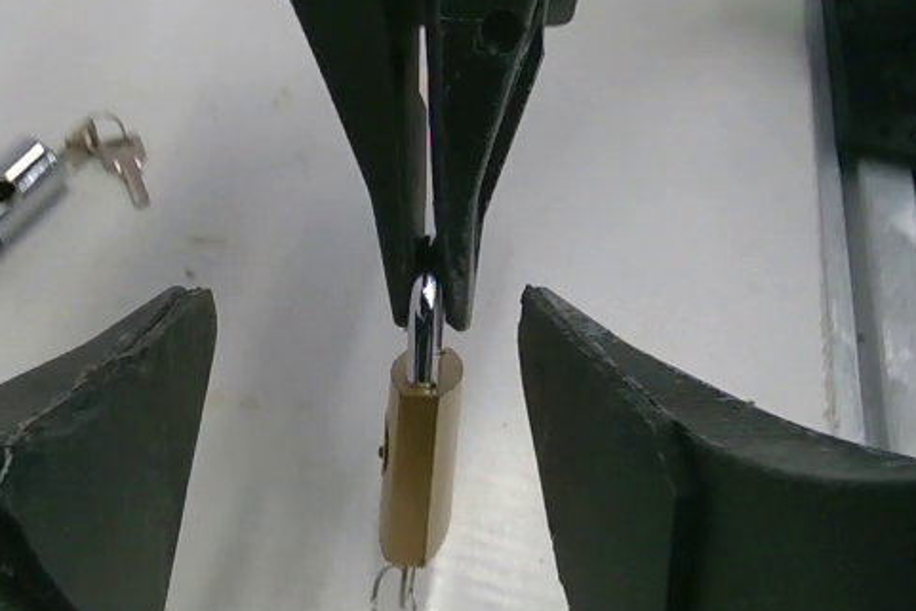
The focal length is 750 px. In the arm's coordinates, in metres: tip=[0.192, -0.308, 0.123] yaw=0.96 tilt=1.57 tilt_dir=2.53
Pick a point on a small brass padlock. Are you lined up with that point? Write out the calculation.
Small brass padlock: pixel (419, 459)
Spot straight below the gripper: (371, 497)
Error right in the image ≈ 0.011 m
Error up in the image ≈ -0.018 m (as if seen from straight overhead; perspective puts the point's pixel above the landing spot)
Image right, in the arm's axes = (cos(yaw), sin(yaw)) = (cos(0.96), sin(0.96)) = (0.574, 0.819)
Image up, in the arm's axes = (-sin(yaw), cos(yaw)) = (-0.819, 0.574)
Move = error right × image right + error up × image up = 0.011 × (0.574, 0.819) + (-0.018) × (-0.819, 0.574) = (0.021, -0.001) m
New position = tip + move = (0.192, -0.308) + (0.021, -0.001) = (0.213, -0.309) m
Distance to move = √(0.021² + (-0.001)²) = 0.021 m
Lined up (within 0.02 m)? 0.021 ≥ 0.02, so no
